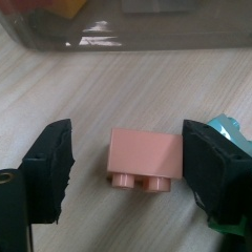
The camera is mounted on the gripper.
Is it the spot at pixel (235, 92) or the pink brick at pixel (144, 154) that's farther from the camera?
The spot at pixel (235, 92)
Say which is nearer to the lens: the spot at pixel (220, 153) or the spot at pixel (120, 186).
The spot at pixel (220, 153)
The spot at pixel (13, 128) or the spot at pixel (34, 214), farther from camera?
The spot at pixel (13, 128)
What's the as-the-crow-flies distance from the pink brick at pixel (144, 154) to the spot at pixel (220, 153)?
28mm
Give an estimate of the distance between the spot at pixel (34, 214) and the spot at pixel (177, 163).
55mm
